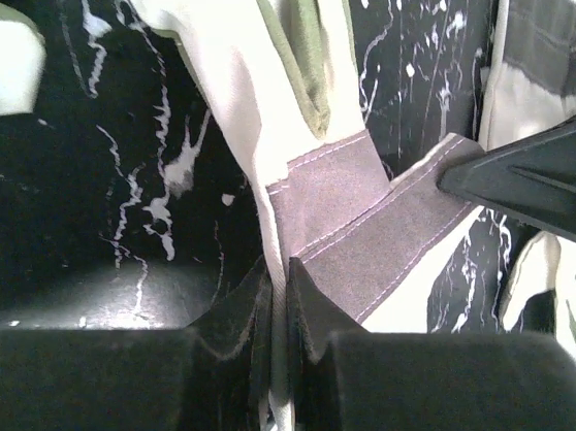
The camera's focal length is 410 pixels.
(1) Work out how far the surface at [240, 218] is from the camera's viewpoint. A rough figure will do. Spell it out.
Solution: one hundred eighty-five millimetres
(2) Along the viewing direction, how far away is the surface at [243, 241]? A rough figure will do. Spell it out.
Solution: one hundred eighty-eight millimetres
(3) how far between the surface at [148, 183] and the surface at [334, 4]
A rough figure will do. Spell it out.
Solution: one hundred two millimetres
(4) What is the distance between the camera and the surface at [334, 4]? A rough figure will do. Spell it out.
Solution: one hundred fifty-eight millimetres
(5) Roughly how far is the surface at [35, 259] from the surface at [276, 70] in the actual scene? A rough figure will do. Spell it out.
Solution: one hundred eight millimetres
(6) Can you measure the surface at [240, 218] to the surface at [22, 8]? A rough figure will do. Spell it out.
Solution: one hundred ten millimetres
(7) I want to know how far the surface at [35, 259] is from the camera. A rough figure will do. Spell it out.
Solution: one hundred forty millimetres
